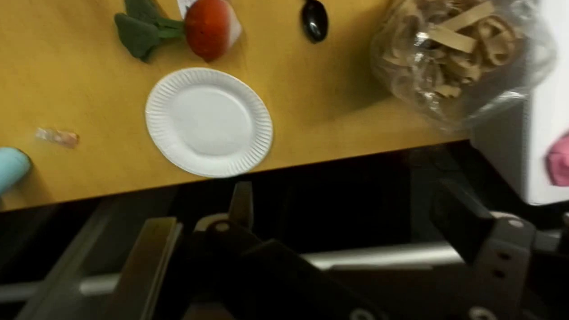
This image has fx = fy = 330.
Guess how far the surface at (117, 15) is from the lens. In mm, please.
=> 475
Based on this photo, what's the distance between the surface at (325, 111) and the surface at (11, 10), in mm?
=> 514
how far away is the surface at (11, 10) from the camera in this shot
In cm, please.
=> 50.6
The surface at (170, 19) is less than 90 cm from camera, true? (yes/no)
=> yes
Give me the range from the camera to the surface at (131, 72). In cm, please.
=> 55.2
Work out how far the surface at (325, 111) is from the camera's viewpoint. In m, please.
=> 0.566
